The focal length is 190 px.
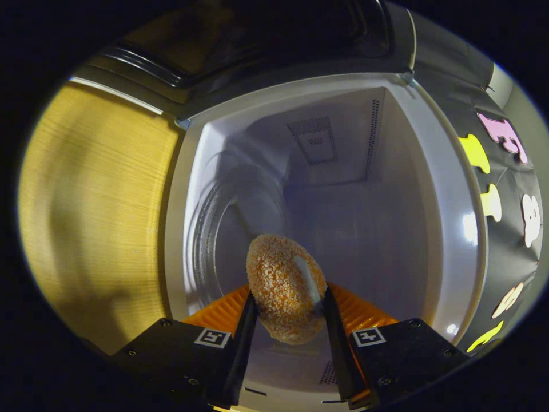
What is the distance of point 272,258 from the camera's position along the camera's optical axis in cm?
11.5

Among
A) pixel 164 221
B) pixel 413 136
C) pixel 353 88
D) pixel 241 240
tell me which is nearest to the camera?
pixel 413 136

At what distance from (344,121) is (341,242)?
27.8 cm

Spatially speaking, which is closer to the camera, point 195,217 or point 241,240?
point 195,217

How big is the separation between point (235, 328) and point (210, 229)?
0.10m

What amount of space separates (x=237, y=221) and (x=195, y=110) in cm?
14.0

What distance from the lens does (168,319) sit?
0.07 m

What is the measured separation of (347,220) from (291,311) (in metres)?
0.29

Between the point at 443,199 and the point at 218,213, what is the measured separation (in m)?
0.18

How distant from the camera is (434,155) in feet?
0.24

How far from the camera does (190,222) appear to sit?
0.14m

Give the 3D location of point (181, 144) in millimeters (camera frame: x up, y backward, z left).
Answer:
(77, -173, 104)

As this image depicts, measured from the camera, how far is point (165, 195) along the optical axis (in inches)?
6.20

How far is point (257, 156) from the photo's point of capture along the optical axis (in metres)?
0.23

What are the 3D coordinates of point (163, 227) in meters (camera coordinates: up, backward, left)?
(-0.023, -0.153, 0.108)

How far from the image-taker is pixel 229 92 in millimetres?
129

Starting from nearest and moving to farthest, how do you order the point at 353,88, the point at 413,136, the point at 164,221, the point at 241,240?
the point at 413,136, the point at 353,88, the point at 164,221, the point at 241,240

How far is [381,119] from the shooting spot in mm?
140

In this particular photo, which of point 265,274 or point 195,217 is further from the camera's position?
point 195,217

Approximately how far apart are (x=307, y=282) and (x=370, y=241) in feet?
0.88

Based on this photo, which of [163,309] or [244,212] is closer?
[163,309]

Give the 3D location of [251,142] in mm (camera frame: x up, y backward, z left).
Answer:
(84, -201, 27)

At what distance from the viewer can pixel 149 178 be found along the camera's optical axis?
0.14 metres
